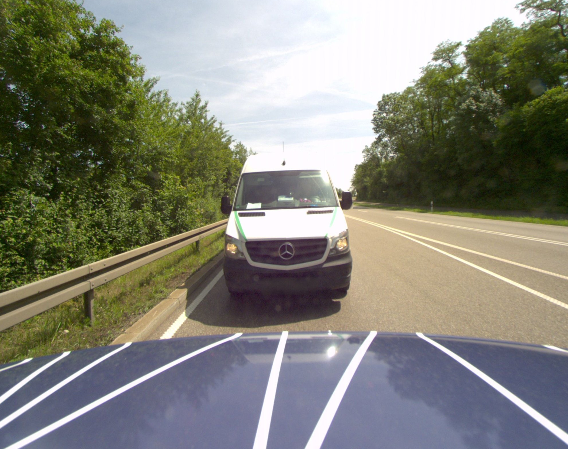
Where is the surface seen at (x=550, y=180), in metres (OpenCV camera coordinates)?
(20.57, -3.41, 19.82)

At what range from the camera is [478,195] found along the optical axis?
28.3m

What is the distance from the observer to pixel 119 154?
7364 mm

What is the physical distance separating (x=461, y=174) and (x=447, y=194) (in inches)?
140

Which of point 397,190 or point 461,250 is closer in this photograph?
point 461,250

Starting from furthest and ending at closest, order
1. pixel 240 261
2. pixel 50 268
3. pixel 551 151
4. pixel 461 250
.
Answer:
1. pixel 551 151
2. pixel 461 250
3. pixel 50 268
4. pixel 240 261

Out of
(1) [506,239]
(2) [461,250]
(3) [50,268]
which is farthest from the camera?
(1) [506,239]

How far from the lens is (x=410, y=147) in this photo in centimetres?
4210

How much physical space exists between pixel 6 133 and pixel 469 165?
32.4 metres

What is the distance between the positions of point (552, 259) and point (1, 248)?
452 inches

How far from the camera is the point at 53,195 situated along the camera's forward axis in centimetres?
587

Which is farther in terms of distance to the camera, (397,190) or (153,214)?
(397,190)

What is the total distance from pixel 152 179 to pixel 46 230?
18.8 feet

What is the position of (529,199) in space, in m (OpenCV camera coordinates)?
(21.68, -2.27, 22.77)

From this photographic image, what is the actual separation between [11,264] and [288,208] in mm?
4932

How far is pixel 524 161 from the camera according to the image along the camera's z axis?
21.8 meters

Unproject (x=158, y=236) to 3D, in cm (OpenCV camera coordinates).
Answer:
(-430, 39, 911)

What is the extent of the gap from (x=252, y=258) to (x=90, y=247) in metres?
5.29

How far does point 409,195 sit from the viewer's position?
48.3 metres

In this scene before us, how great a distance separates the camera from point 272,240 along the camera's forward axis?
11.7ft

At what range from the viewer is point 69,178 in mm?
6230

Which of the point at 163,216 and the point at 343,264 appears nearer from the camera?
the point at 343,264

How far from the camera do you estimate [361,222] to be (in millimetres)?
16901
